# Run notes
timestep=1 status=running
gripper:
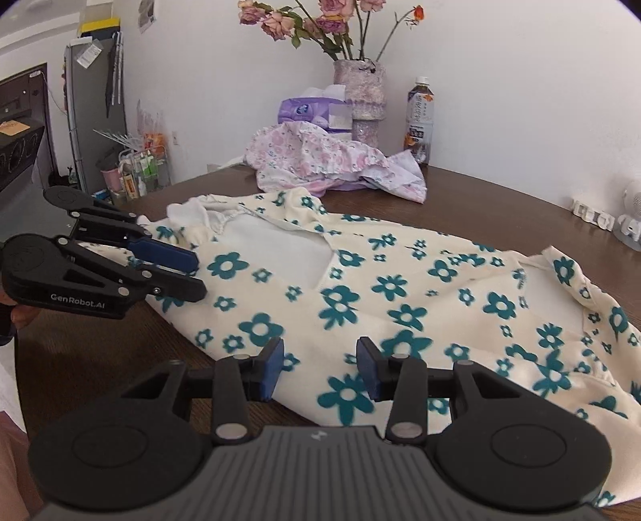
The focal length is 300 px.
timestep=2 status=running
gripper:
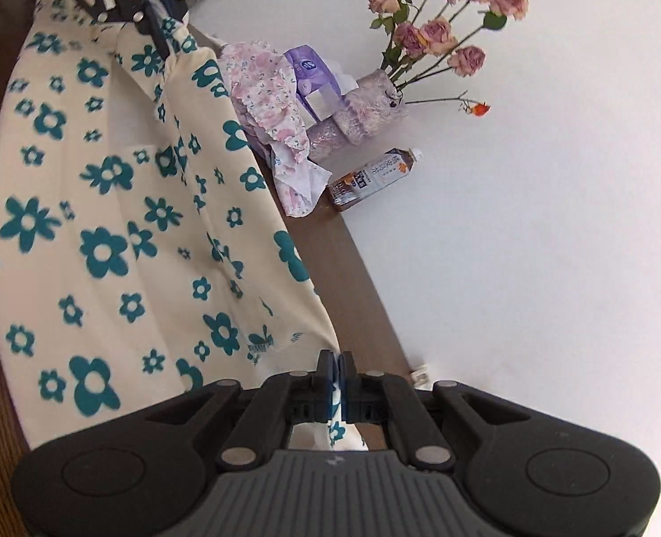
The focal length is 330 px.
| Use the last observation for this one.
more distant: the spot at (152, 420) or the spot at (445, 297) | The spot at (445, 297). |
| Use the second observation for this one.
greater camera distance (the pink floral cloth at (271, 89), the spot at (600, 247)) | The spot at (600, 247). |
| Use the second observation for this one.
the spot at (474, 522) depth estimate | 1.4 inches. |
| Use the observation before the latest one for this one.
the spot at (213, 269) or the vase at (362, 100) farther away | The vase at (362, 100). |
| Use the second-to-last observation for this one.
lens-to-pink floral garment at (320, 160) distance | 17.3 inches. |
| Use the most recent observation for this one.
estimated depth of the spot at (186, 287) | 7.7 inches. |
